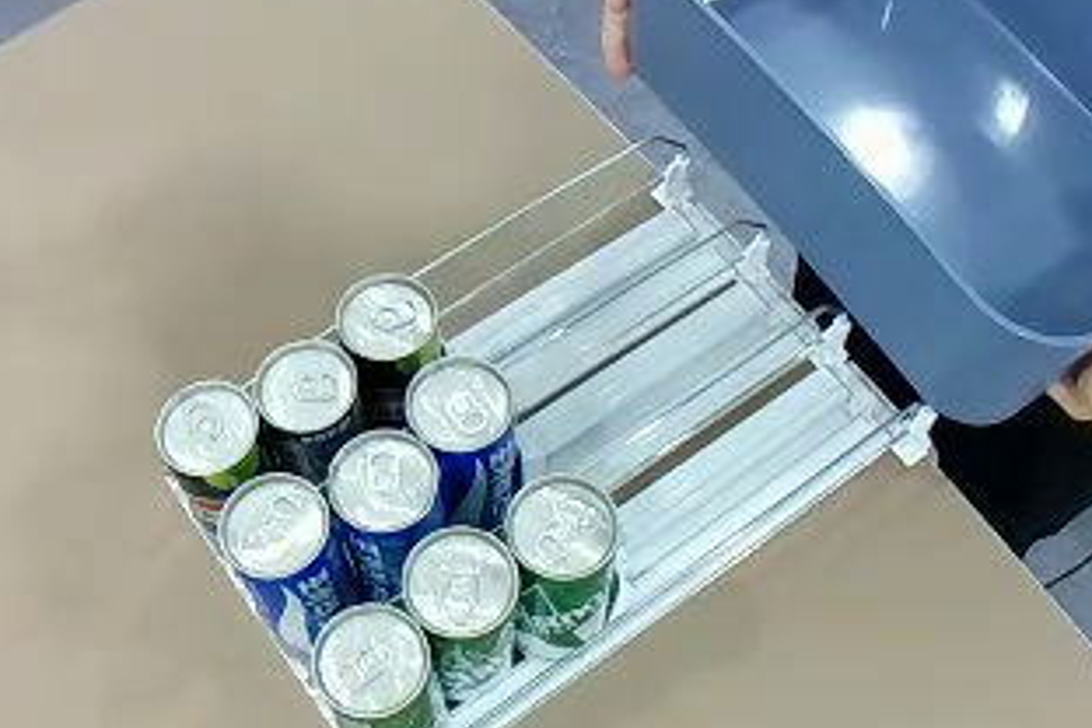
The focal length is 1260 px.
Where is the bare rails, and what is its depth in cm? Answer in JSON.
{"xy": [684, 365], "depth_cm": 75.2}
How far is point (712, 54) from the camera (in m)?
0.507
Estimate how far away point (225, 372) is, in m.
0.756
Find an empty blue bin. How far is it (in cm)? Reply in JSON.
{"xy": [964, 61], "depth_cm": 58.0}
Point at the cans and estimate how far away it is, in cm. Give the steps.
Pixel: (386, 519)
Endpoints: (370, 431), (402, 560)
Size in the image = √((402 − 370)² + (560 − 431)²) = 133 px
Actual size ≈ 6.1 cm
Depth = focal length × actual size ÷ size in the image = 1260 × 6.1 ÷ 133 = 57.8 cm
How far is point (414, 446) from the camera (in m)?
0.579
